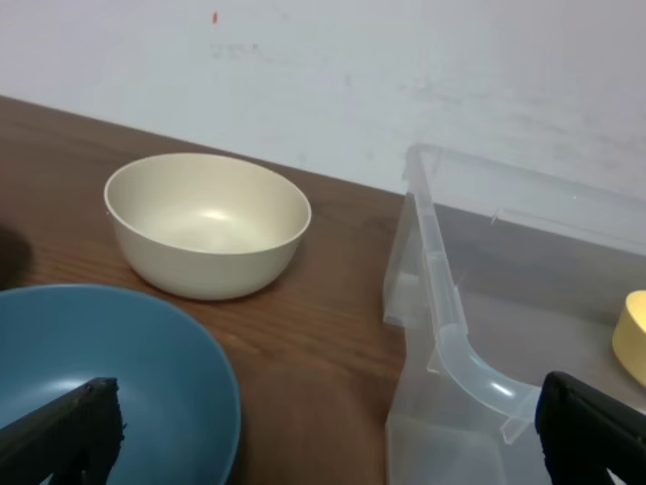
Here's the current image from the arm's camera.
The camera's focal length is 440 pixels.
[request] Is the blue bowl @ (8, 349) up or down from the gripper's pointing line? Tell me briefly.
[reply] The gripper should go down.
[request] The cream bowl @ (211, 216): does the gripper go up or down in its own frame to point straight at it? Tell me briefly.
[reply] You'd move down.
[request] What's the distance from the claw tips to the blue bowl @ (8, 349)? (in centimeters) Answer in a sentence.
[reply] Measured from the fingertips, the blue bowl @ (8, 349) is 23.3 cm away.
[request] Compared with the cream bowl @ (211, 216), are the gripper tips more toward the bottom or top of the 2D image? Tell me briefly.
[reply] The gripper tips are nearer the bottom of the 2D image than the cream bowl @ (211, 216).
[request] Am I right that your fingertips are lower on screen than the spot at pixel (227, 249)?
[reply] Yes.
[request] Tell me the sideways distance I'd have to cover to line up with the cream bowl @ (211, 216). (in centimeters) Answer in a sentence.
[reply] For the fingers to line up with the cream bowl @ (211, 216), the hand should shift 10.9 cm to the left.
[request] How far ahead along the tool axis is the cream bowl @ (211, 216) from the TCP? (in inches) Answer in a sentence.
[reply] The gripper's remaining advance to be level with the cream bowl @ (211, 216) is 13.2 in.
